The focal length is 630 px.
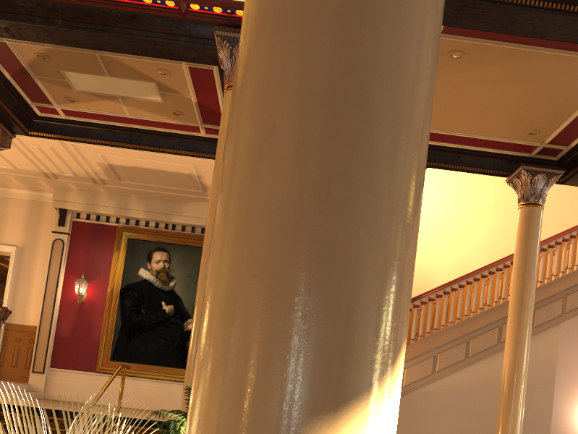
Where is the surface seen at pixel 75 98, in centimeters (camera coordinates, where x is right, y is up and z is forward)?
(-320, 170, 1005)

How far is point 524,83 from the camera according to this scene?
8.02 m

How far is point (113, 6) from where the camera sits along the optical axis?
7.55 m

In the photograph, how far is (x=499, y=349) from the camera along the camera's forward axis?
35.9ft

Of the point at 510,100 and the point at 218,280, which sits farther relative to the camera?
the point at 510,100

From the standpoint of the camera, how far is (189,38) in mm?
7589

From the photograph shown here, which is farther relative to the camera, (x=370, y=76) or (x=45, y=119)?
(x=45, y=119)

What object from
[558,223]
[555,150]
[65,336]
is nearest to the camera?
[555,150]

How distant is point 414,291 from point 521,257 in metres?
5.94

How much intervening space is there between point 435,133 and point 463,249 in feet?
21.1

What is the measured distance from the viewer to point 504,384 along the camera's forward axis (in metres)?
8.76

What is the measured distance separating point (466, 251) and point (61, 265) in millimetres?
9563

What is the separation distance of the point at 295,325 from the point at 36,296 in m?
15.2

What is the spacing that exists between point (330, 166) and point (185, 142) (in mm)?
10106

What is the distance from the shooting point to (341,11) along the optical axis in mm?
1021

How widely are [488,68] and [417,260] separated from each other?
7969mm

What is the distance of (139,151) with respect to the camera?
12.1 m

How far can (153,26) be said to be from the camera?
24.9 feet

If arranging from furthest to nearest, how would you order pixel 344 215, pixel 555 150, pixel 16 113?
pixel 16 113 → pixel 555 150 → pixel 344 215

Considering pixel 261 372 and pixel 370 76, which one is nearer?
pixel 261 372

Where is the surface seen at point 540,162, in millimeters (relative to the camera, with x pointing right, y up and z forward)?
(3859, 825, 9958)

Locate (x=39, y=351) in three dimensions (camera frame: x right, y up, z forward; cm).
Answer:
(-563, -302, 1413)

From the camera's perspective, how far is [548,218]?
15.6 metres
